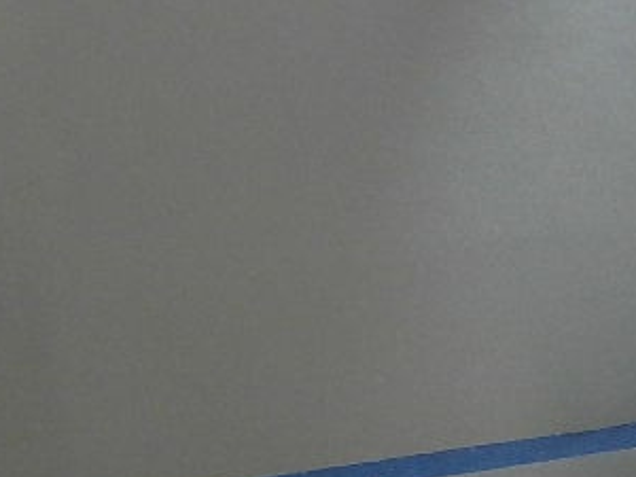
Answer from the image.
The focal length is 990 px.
(1) depth from camera for the spot at pixel (615, 255)
(Unit: centimetres) Format: JSON
Solution: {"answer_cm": 41.9}
(2) depth of the spot at pixel (556, 333)
(Unit: centimetres) Format: JSON
Solution: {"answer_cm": 40.4}
(3) Report the depth value at the spot at pixel (293, 230). (Unit: centimetres) Format: JSON
Solution: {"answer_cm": 41.0}
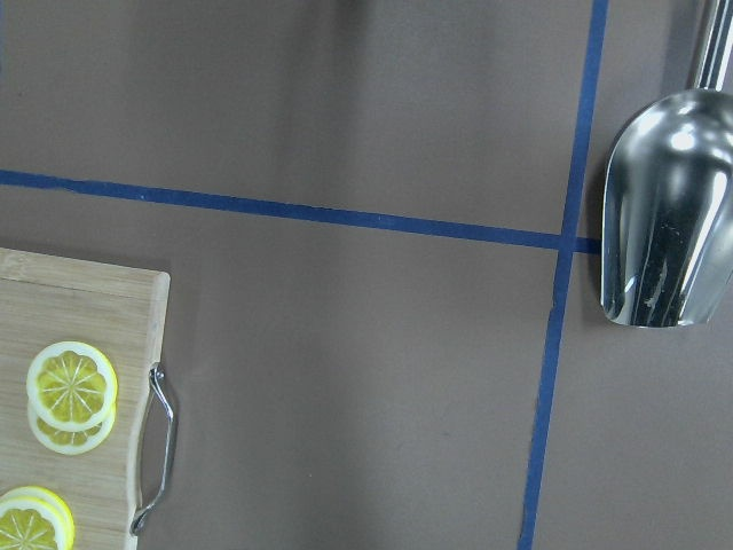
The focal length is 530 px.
(4) depth from camera for the spot at pixel (318, 201)
(Unit: centimetres) Format: JSON
Solution: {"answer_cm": 35.9}
(5) depth of the spot at pixel (336, 195)
(Unit: centimetres) Format: JSON
Solution: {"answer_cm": 35.8}
(6) Report the depth value at the spot at pixel (363, 351). (Unit: centimetres) Format: JSON
Solution: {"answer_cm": 36.3}
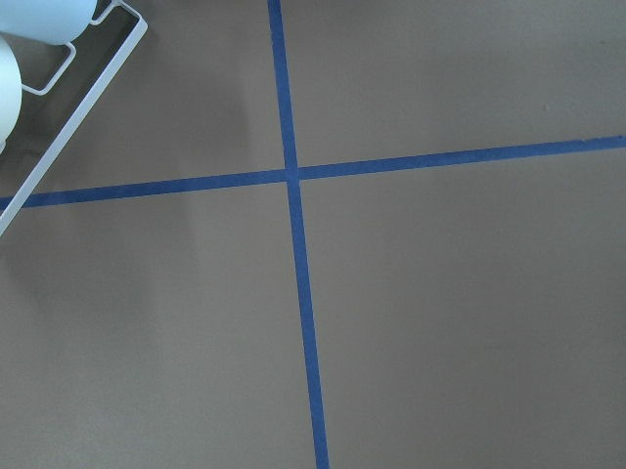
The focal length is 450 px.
(7) depth from camera for the spot at pixel (311, 395)
(Unit: centimetres) Format: JSON
Solution: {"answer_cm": 37.3}
(8) depth of the spot at pixel (397, 239)
(Unit: centimetres) Format: JSON
Solution: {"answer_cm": 36.6}
(9) Report the depth value at the spot at pixel (230, 416). (Unit: centimetres) Format: JSON
Solution: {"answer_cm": 37.0}
